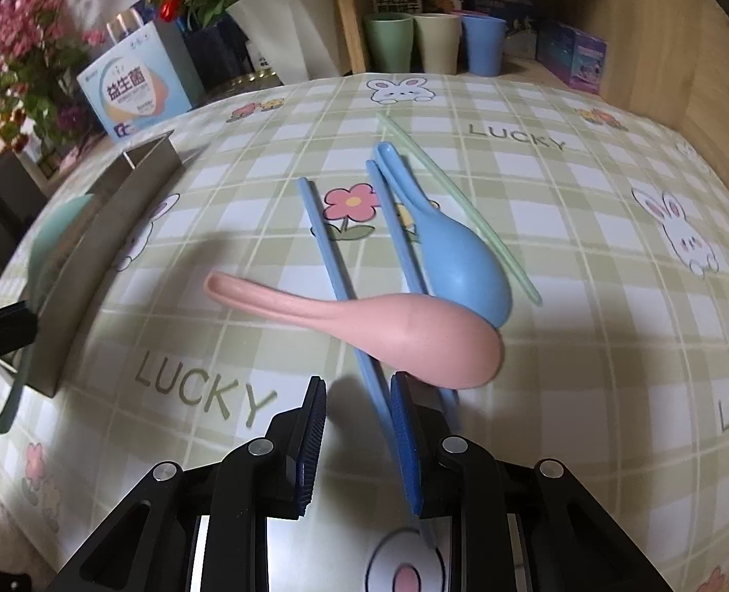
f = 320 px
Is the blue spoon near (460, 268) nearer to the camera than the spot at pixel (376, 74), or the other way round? blue spoon near (460, 268)
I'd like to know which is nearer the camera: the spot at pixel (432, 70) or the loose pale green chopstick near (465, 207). loose pale green chopstick near (465, 207)
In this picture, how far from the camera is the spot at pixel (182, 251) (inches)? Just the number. 7.8
